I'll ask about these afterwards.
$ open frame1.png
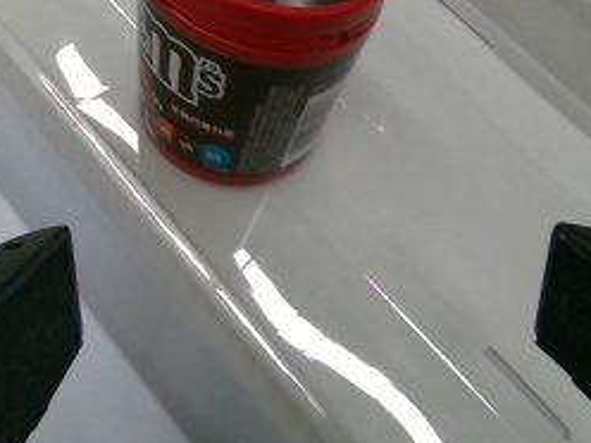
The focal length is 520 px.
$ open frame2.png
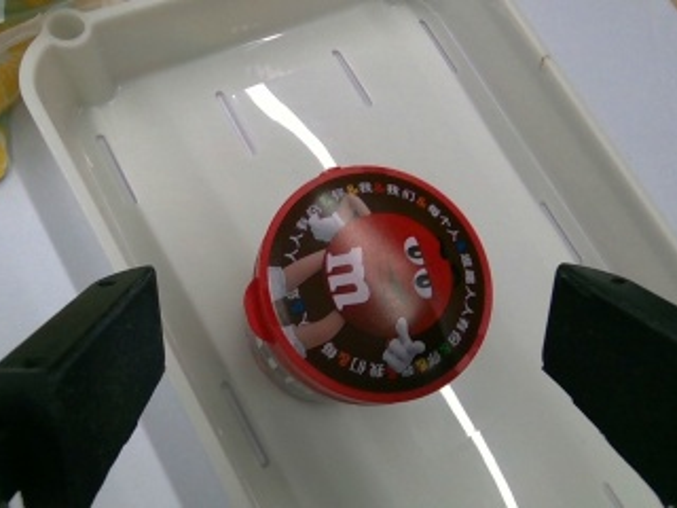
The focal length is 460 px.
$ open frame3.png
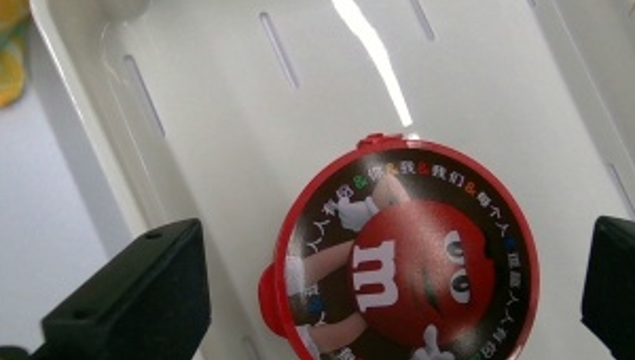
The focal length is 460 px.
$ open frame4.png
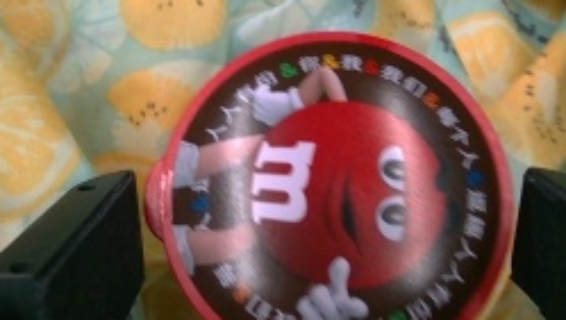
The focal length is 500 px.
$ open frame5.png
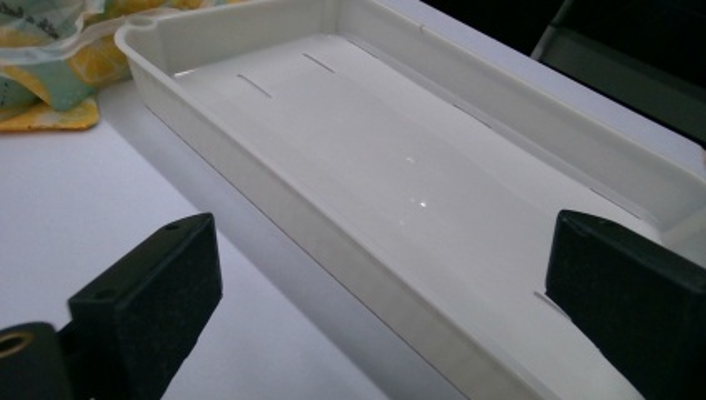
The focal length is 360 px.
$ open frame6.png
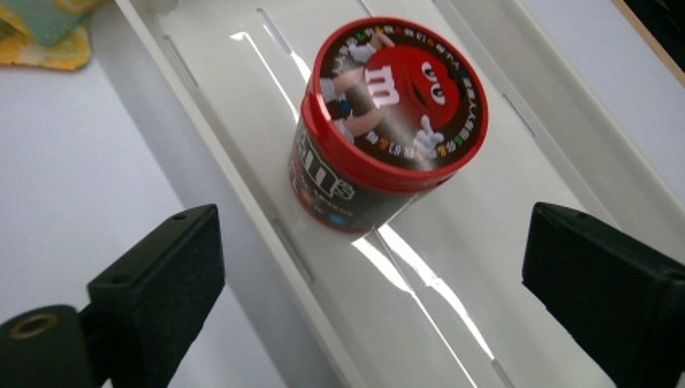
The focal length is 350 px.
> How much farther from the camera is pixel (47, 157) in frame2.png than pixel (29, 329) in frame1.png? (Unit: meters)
0.109
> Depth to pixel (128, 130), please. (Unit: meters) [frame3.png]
0.178
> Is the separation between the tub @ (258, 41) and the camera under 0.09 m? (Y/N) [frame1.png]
N
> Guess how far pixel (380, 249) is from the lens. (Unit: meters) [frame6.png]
0.179
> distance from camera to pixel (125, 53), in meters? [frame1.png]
0.186
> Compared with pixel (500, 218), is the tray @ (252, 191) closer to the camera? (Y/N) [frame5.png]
Y
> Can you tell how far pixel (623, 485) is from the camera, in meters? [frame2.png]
0.205
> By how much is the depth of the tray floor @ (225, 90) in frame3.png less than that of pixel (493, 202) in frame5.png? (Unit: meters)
0.035
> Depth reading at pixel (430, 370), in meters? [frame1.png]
0.165
